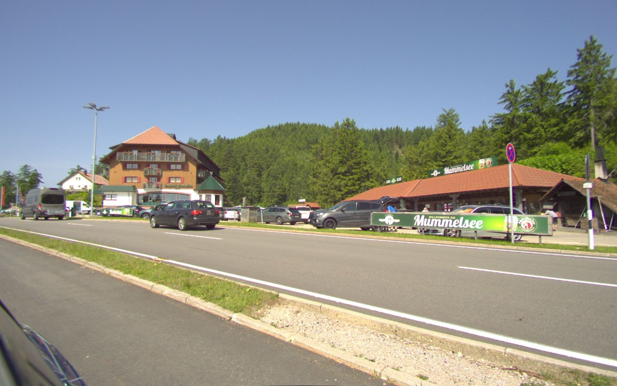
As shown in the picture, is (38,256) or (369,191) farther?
(369,191)

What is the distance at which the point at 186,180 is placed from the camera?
233ft

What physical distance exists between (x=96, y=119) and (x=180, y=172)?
40.2 metres

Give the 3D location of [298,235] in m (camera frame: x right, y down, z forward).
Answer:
(-0.21, 1.70, 12.83)

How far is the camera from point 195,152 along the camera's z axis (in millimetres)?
72655

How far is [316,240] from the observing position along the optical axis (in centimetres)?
1120

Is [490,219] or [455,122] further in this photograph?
[455,122]

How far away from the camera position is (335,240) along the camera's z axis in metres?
11.2

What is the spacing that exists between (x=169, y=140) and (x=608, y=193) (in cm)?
7023

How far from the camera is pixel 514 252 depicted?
27.8 feet

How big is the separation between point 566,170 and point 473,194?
11.6 m

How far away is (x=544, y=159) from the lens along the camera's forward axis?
36.7 m

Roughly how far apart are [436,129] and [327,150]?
2315 centimetres

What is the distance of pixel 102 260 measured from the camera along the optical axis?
722 cm

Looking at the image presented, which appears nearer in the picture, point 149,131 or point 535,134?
point 535,134

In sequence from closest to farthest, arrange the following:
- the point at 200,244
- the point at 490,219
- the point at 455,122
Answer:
the point at 200,244, the point at 490,219, the point at 455,122

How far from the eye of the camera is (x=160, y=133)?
70.9m

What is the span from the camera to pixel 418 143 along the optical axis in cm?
7278

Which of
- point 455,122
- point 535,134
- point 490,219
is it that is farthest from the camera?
point 455,122

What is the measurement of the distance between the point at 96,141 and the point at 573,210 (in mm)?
41625

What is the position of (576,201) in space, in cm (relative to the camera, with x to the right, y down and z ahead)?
(2033, 70, 2387)

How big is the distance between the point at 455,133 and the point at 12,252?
69356mm

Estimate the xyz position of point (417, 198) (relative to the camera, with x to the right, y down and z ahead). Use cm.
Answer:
(1366, 79, 3837)
